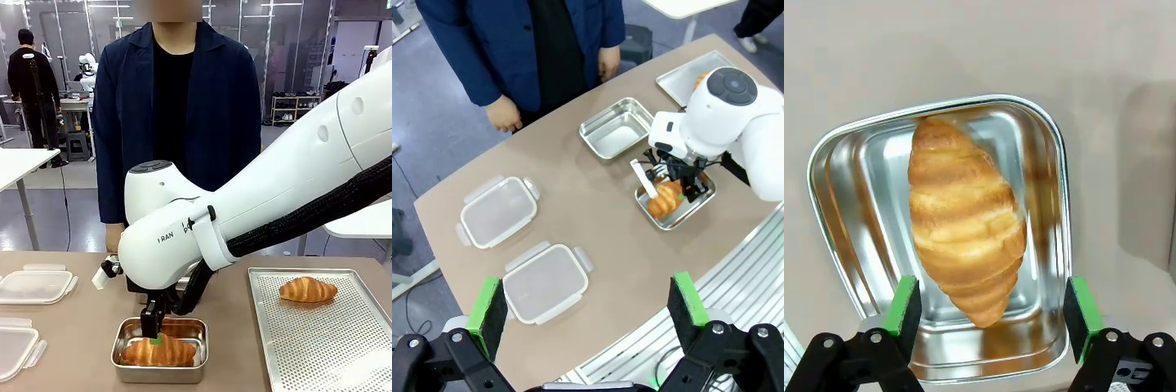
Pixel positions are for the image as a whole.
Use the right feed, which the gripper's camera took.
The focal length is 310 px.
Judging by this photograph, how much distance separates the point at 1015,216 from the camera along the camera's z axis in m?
0.172

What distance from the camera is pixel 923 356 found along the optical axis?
0.211m

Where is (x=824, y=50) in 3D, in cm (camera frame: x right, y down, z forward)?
(-10.2, -9.5, 16.8)

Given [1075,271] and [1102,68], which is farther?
[1075,271]

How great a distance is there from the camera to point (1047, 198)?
18.4 cm

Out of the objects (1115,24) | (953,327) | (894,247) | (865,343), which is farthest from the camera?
(953,327)

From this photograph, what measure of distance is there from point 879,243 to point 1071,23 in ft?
0.628

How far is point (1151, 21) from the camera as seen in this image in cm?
16.1

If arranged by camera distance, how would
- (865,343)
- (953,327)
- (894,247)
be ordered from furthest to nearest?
(953,327) > (894,247) > (865,343)

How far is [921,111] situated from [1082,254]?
0.528 feet

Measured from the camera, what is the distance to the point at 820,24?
16.2 cm

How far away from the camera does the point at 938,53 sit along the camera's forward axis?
0.566 ft

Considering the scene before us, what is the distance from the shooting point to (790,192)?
0.202m

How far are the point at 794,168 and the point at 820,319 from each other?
0.145m

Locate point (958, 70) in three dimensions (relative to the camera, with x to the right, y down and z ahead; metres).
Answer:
(-0.013, -0.076, 0.176)

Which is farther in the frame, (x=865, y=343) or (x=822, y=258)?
(x=822, y=258)

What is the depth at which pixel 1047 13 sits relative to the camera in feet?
0.534

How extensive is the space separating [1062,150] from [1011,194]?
4.8 cm

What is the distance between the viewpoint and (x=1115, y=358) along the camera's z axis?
3.14 inches

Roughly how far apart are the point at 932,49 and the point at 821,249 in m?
0.169

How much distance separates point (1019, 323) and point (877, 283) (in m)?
0.114

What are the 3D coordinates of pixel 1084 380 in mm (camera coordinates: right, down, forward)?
(29, 52, 72)
